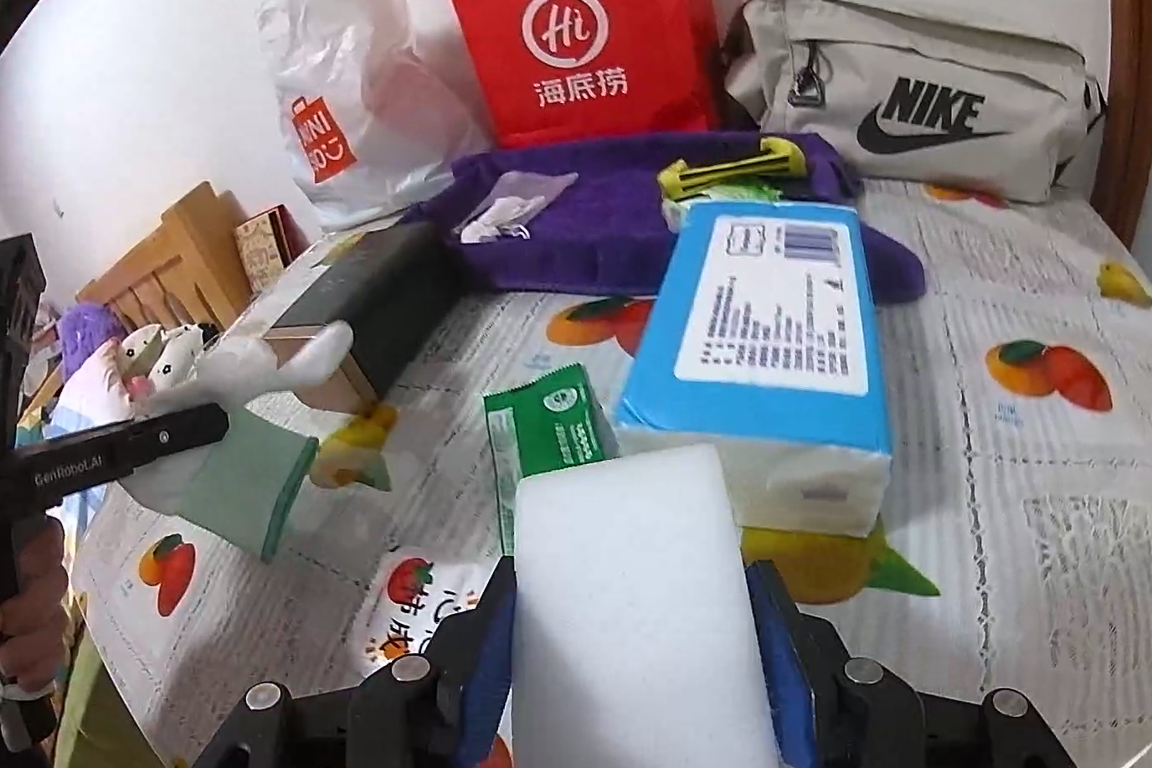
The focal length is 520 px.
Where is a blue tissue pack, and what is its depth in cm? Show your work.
Location: (759, 343)
Opposite edges: (636, 356), (881, 372)
Apparent span = sqrt((881 - 636)^2 + (372 - 356)^2) = 246 px
True span ≈ 8.4 cm
Depth = focal length * true span / apparent span = 520 * 8.4 / 246 = 17.8 cm
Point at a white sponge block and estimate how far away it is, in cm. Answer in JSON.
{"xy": [638, 691], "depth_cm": 8.6}
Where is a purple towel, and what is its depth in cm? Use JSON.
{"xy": [606, 238], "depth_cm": 28.5}
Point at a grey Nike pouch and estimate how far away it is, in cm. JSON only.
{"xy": [936, 98], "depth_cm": 30.3}
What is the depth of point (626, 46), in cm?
36.2
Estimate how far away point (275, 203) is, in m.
0.712
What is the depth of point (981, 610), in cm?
14.8
